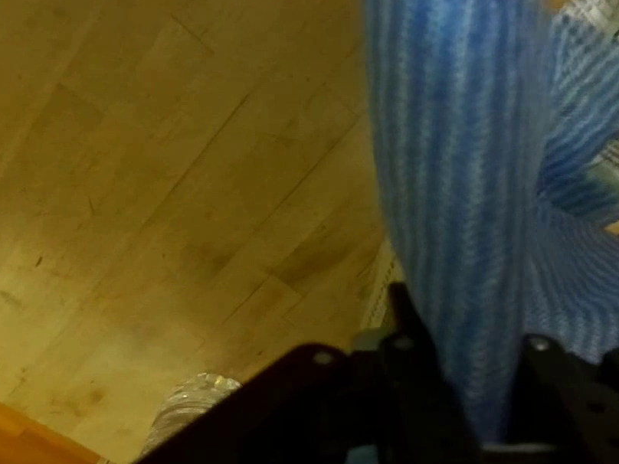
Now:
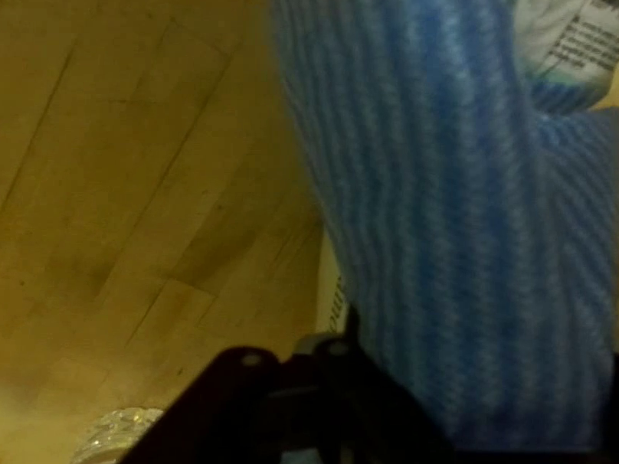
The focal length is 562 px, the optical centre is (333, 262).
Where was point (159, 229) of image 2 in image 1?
[274, 235]
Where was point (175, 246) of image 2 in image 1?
[282, 251]
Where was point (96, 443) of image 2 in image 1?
[179, 395]
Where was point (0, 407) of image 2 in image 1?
[117, 350]
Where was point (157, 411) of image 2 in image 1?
[234, 382]
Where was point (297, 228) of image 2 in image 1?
[379, 255]
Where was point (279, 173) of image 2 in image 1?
[374, 209]
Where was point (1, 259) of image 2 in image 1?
[154, 235]
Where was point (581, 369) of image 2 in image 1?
on the gripper
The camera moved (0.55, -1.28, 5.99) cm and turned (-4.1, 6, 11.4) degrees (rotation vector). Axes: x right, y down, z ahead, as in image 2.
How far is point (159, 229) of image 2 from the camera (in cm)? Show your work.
In image 1: (274, 235)
Lens distortion: small
With the camera's turn undone = (274, 235) rotated by (4.1, -6, -11.4) degrees = (205, 212)
Disparity in x = 205 − 159 = 46 px
Pixels from centre = 205 − 333 = -128 px
Depth = (focal length × move right − pixels from centre × move ahead) ÷ disparity = (562 × 0.55 − (-128) × 5.99) ÷ 46 = (309.1 − (-766.72)) ÷ 46 = 1075.82 ÷ 46 = 23.4 cm
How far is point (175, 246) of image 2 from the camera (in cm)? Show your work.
In image 1: (282, 251)
Lens distortion: small
With the camera's turn undone = (282, 251) rotated by (4.1, -6, -11.4) degrees = (217, 227)
Disparity in x = 217 − 175 = 42 px
Pixels from centre = 217 − 333 = -116 px
Depth = (focal length × move right − pixels from centre × move ahead) ÷ disparity = (562 × 0.55 − (-116) × 5.99) ÷ 42 = (309.1 − (-694.84)) ÷ 42 = 1003.94 ÷ 42 = 23.9 cm
